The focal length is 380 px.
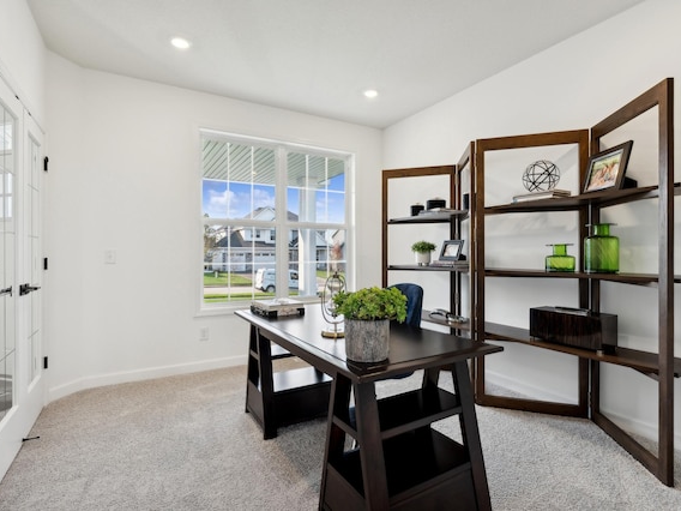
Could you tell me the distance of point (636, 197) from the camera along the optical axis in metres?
2.14

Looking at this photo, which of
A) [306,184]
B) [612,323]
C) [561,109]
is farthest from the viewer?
[306,184]

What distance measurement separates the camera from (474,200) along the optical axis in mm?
2879

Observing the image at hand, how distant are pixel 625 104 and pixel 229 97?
3.34m

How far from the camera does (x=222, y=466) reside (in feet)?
6.76

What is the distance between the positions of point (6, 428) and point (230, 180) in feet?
8.79

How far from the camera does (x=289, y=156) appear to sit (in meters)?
4.36

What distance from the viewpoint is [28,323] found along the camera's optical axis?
8.41ft

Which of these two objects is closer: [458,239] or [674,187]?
[674,187]

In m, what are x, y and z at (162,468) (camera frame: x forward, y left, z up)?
(2.05, 0.95, -1.14)

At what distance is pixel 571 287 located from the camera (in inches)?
109

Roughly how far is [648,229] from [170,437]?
127 inches

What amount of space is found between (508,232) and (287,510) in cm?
261

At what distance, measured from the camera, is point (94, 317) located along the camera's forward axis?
3322 mm

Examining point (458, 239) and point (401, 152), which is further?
point (401, 152)

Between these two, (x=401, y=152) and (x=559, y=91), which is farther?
(x=401, y=152)

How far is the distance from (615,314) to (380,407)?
1.81 m

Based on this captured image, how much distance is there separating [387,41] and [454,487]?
2838 millimetres

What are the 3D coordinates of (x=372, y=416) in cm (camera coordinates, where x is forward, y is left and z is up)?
(142, -12, -60)

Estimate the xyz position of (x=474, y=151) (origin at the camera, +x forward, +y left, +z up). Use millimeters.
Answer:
(2867, -1015, 787)

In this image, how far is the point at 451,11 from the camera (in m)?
2.46

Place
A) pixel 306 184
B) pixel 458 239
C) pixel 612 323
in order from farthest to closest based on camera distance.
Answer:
pixel 306 184 → pixel 458 239 → pixel 612 323

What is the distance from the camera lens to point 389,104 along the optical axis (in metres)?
4.03
